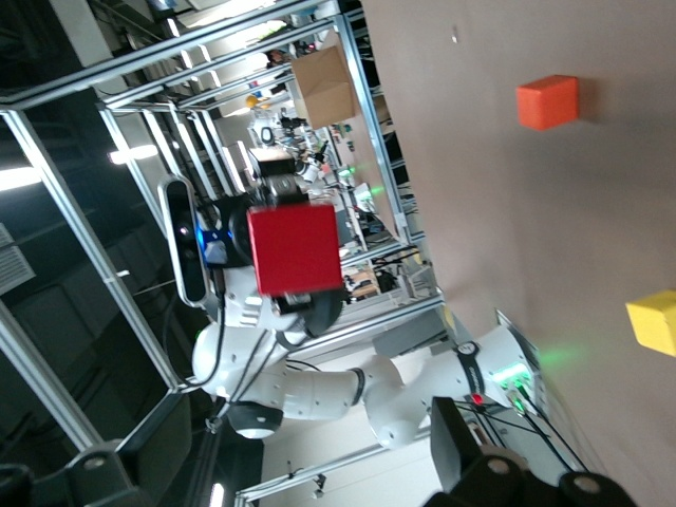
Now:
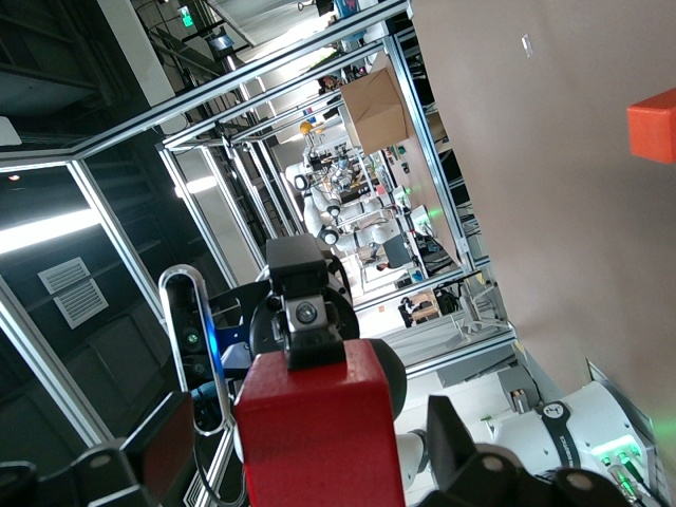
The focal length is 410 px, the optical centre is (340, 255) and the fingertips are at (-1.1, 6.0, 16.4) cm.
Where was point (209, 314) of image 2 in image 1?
[197, 215]
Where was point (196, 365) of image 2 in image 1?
[188, 252]
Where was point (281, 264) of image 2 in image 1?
[264, 159]
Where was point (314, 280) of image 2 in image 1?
[287, 168]
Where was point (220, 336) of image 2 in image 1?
[204, 235]
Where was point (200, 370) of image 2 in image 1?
[191, 256]
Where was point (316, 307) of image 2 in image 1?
[290, 181]
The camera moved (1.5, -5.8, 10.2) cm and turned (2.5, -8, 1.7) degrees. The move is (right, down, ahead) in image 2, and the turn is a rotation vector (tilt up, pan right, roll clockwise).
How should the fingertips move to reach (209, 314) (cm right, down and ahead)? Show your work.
Match in image 1: (197, 215)
Lens distortion: small
Corrected for the turn = (197, 215) rotated by (-2.5, 8, -1.7) degrees = (258, 237)
Shift in y = 237 - 314 = -77 px
Pixels from centre = 237 - 255 = -18 px
Depth = (focal length * move down - pixels from centre * move ahead) / shift = (410 * (-5.8) - (-18) * 10.2) / (-77) = (-2378 - (-183.6)) / (-77) = -2194.4 / (-77) = 28.5 cm
Right of the camera = (x - centre x) * depth / focal length = (209 - 340) * 28.5 / 410 = -9.1 cm
Down from the camera = (y - centre y) * depth / focal length = (314 - 255) * 28.5 / 410 = 4.1 cm
Offset = (right, down, depth) - fingertips = (-9.1, 4.1, 28.5) - (-1.1, 6.0, 16.4) = (-8.0, -1.9, 12.1) cm
Between the fingers? no
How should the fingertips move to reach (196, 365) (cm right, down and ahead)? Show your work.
Match in image 1: (188, 252)
Lens distortion: small
Corrected for the turn = (188, 252) rotated by (-2.5, 8, -1.7) degrees = (250, 273)
Shift in y = 273 - 365 = -92 px
Pixels from centre = 273 - 255 = 18 px
Depth = (focal length * move down - pixels from centre * move ahead) / shift = (410 * (-5.8) - 18 * 10.2) / (-92) = (-2378 - 183.6) / (-92) = -2561.6 / (-92) = 27.8 cm
Right of the camera = (x - centre x) * depth / focal length = (196 - 340) * 27.8 / 410 = -9.8 cm
Down from the camera = (y - centre y) * depth / focal length = (365 - 255) * 27.8 / 410 = 7.5 cm
Offset = (right, down, depth) - fingertips = (-9.8, 7.5, 27.8) - (-1.1, 6.0, 16.4) = (-8.7, 1.5, 11.4) cm
Between the fingers? no
